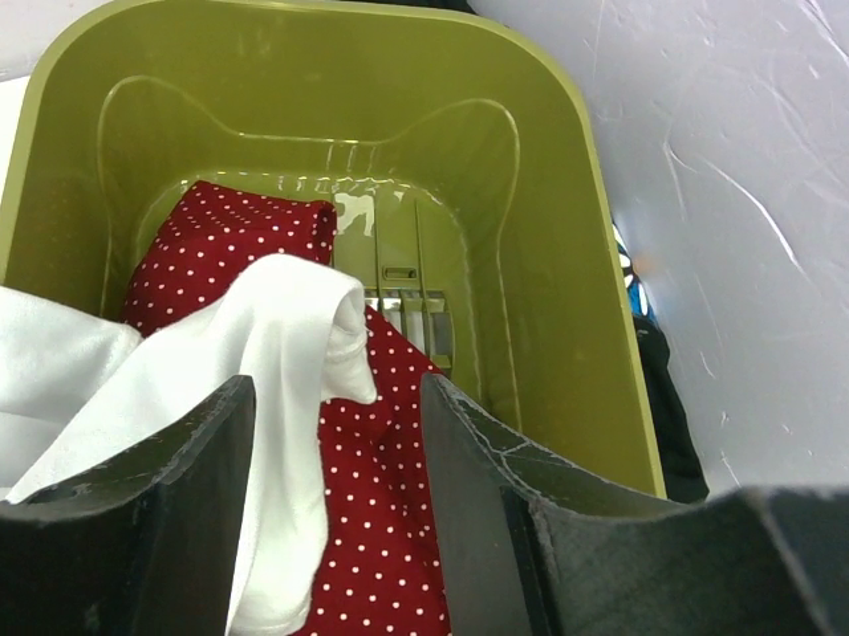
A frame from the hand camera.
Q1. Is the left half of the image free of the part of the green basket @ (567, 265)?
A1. yes

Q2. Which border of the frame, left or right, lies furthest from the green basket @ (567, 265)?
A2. left

